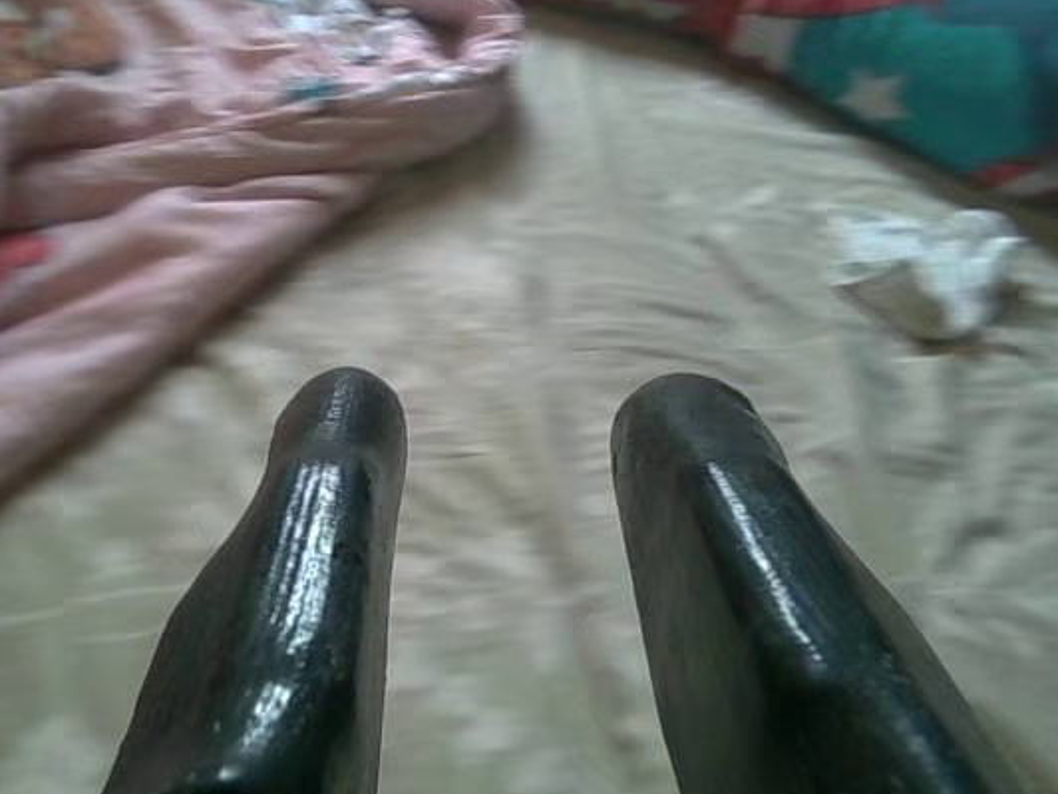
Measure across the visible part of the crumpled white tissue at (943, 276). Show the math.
Actual size ≈ 14.7 cm
Endpoints: (831, 278), (1009, 275)
Size in pixels = sqrt((1009 - 831)^2 + (278 - 275)^2) = 178 px
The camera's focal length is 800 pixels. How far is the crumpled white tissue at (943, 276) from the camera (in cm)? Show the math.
Distance = focal length * actual size / size in pixels = 800 * 14.7 / 178 = 66.1 cm
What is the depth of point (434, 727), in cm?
35.2
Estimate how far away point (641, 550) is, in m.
0.094
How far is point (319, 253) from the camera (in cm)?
57.4
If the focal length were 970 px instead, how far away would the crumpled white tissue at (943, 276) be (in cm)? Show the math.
Distance = focal length * actual size / size in pixels = 970 * 14.7 / 178 = 80.1 cm
